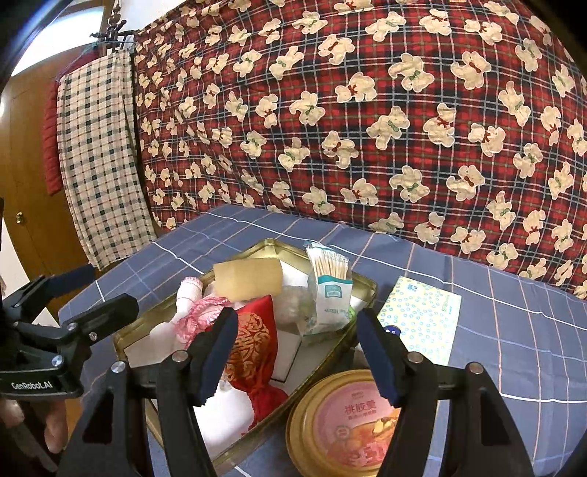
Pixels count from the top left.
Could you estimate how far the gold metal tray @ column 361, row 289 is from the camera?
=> It's roughly 280 millimetres from the lens.
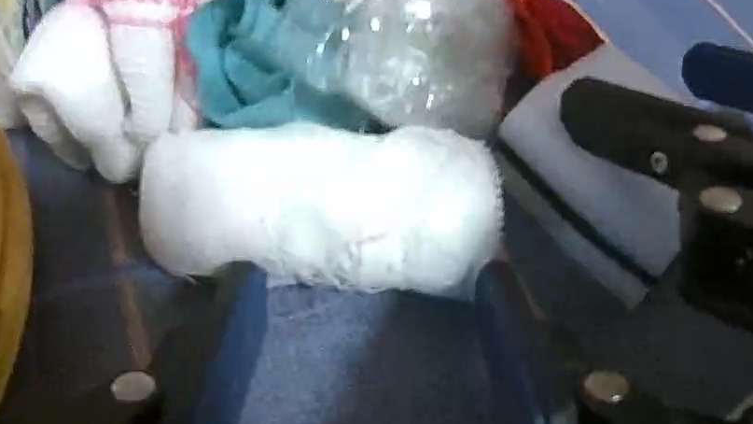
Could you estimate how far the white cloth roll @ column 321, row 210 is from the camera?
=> It's roughly 114 millimetres from the lens.
